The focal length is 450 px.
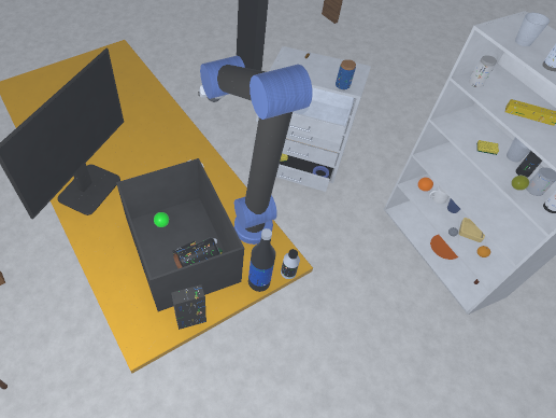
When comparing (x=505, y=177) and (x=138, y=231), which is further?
(x=505, y=177)

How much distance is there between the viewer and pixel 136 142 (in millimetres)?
1893

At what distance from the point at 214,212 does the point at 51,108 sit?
2.089 ft

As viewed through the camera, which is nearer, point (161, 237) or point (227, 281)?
point (227, 281)

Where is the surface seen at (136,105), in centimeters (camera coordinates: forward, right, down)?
(203.4, -65.6, -48.3)

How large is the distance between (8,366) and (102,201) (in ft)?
3.912

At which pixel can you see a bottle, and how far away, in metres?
(290, 264), 1.511 metres

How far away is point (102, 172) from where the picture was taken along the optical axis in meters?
1.763

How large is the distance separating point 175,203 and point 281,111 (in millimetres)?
749

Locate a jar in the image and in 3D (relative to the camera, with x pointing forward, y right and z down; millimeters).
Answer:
(197, 253), at (1447, -261, 144)

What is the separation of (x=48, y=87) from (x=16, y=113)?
0.700ft

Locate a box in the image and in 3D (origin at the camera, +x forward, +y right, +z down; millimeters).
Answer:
[189,306], at (1323, -261, 289)

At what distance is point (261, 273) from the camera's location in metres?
1.440

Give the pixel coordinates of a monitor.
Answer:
(66, 143)

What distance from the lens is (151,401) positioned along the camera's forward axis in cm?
216.3

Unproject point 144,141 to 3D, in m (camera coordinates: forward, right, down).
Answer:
(1.902, -0.574, -0.291)

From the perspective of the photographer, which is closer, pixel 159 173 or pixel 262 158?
pixel 262 158

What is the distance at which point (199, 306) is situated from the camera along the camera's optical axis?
134.6 cm

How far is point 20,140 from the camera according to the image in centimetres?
126.3

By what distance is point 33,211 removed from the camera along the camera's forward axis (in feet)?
4.716

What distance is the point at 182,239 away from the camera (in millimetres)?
1627
